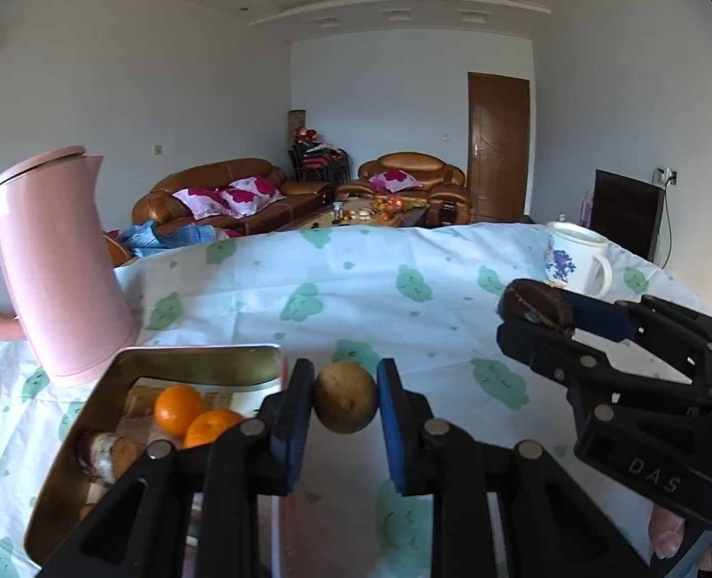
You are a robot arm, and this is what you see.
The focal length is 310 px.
Camera distance of pixel (527, 66), in metres?
Answer: 2.97 meters
Nearer to camera: pixel (405, 123), or pixel (559, 84)?
Answer: pixel (559, 84)
Which is nearer in depth, pixel (561, 127) or pixel (516, 173)?
Answer: pixel (561, 127)
What's the distance to pixel (427, 68) from the camera position, in metres?
Answer: 3.41 meters
please estimate depth for pixel (158, 179)
[metres]
Answer: 2.28 meters
What's the 3D distance pixel (559, 84) to pixel (516, 173), in metres?
Answer: 1.52 meters
